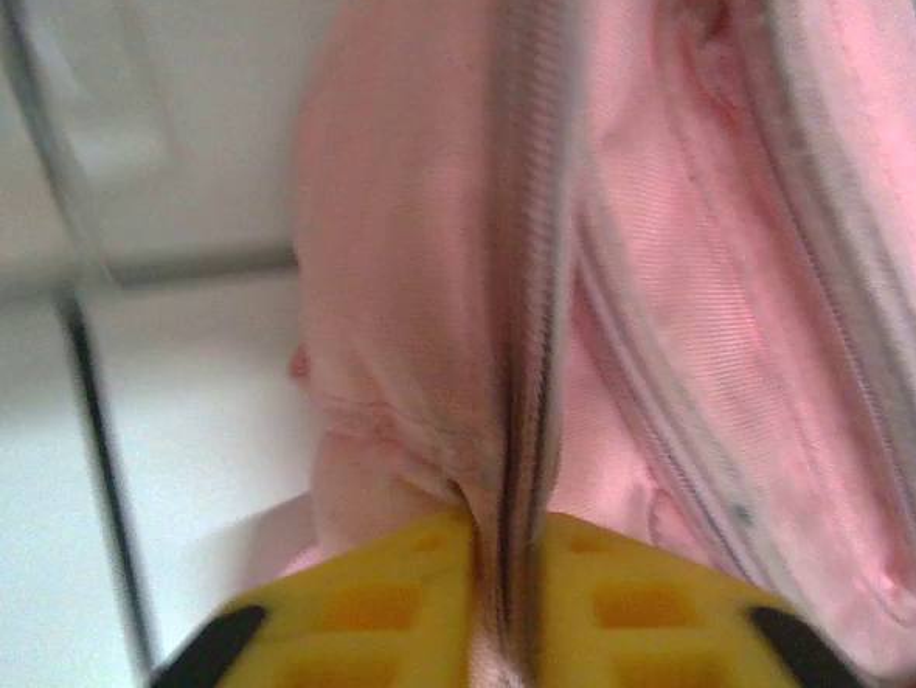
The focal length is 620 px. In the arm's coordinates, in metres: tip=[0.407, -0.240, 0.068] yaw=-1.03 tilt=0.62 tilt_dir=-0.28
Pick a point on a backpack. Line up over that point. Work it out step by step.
Backpack: pixel (419, 253)
Spot straight below the gripper: (503, 542)
Error right in the picture ≈ -0.007 m
Error up in the picture ≈ 0.044 m
Picture right, in the arm's axes = (cos(yaw), sin(yaw)) = (cos(-1.03), sin(-1.03)) = (0.515, -0.857)
Picture up, in the arm's axes = (-sin(yaw), cos(yaw)) = (0.857, 0.515)
Move = error right × picture right + error up × picture up = -0.007 × (0.515, -0.857) + 0.044 × (0.857, 0.515) = (0.034, 0.029) m
New position = tip + move = (0.407, -0.240) + (0.034, 0.029) = (0.441, -0.211) m
Distance to move = √(0.034² + 0.029²) = 0.045 m
Lined up already (within 0.02 m)? 0.045 ≥ 0.02, so no
